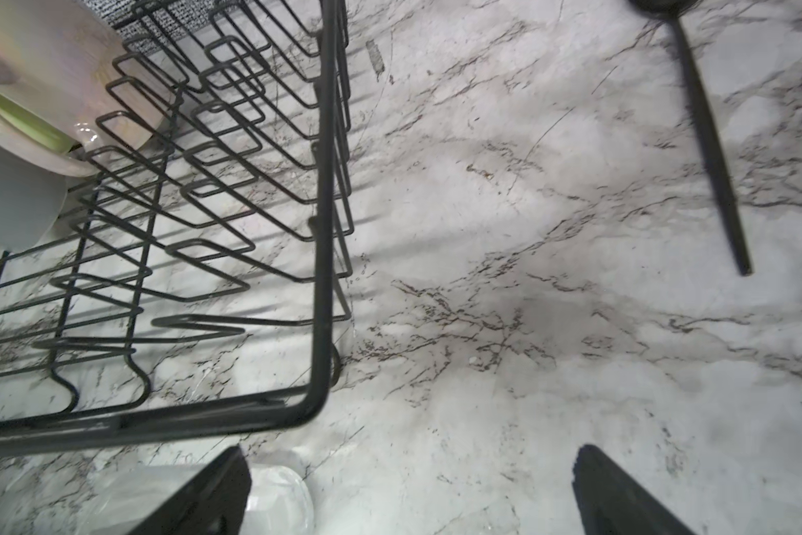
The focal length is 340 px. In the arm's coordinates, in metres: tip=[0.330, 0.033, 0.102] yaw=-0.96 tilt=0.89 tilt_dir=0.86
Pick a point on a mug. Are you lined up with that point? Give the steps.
Mug: pixel (19, 38)
Where the gripper would land if lowered straight down: (463, 452)
Error right in the image ≈ -0.245 m
Error up in the image ≈ 0.214 m
Image right, in the arm's axes = (cos(yaw), sin(yaw)) = (cos(-0.96), sin(-0.96)) = (0.574, -0.819)
Image up, in the arm's axes = (-sin(yaw), cos(yaw)) = (0.819, 0.574)
Move = error right × image right + error up × image up = -0.245 × (0.574, -0.819) + 0.214 × (0.819, 0.574) = (0.035, 0.323) m
New position = tip + move = (0.330, 0.033) + (0.035, 0.323) = (0.365, 0.356) m
Distance to move = √(0.035² + 0.323²) = 0.325 m
Lined up (within 0.02 m)? 0.325 ≥ 0.02, so no
